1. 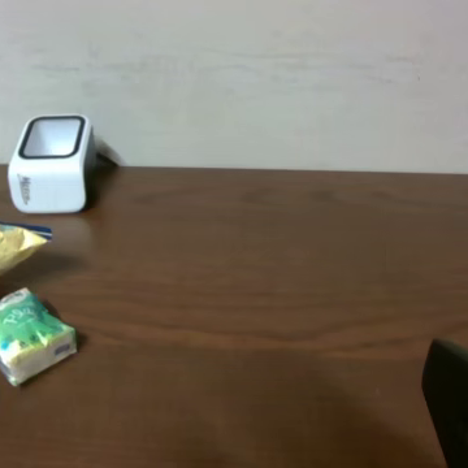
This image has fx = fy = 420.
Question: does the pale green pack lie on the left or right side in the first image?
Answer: left

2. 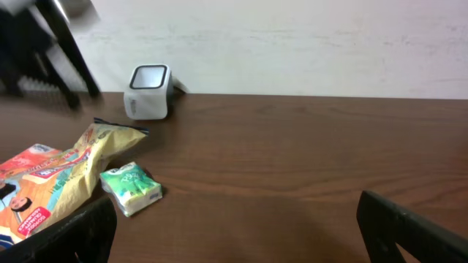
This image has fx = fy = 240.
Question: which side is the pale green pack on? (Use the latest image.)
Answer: left

